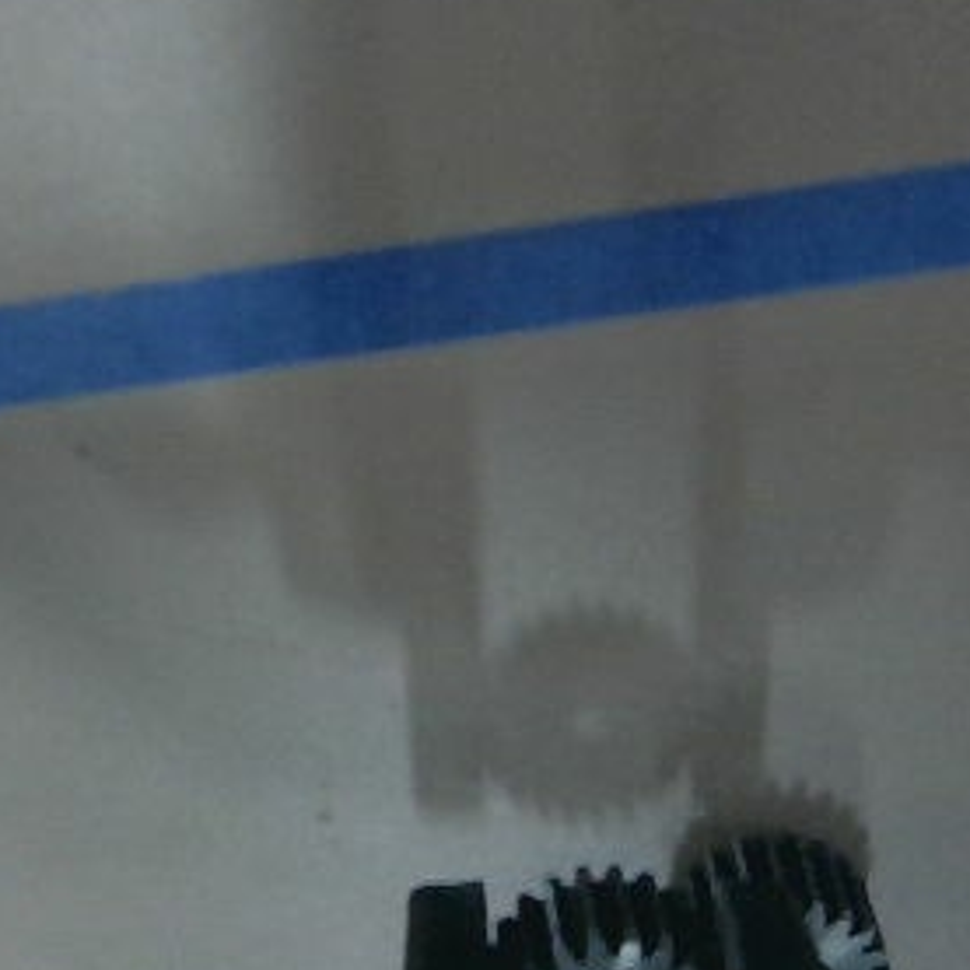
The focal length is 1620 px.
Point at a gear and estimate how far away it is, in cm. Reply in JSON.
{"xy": [835, 884], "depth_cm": 16.9}
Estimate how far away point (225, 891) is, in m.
0.175
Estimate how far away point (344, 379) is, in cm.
15.0
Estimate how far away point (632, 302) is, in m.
0.148
